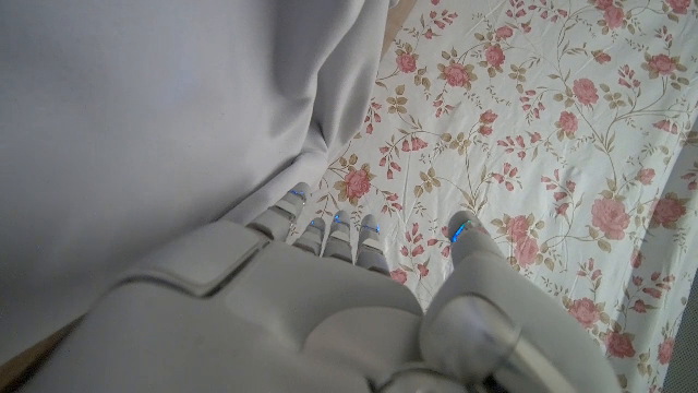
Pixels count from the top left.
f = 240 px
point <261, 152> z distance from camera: 9.0 inches
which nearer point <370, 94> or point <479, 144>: point <370, 94>
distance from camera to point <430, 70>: 22.2 inches
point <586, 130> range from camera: 22.3 inches
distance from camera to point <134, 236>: 6.0 inches
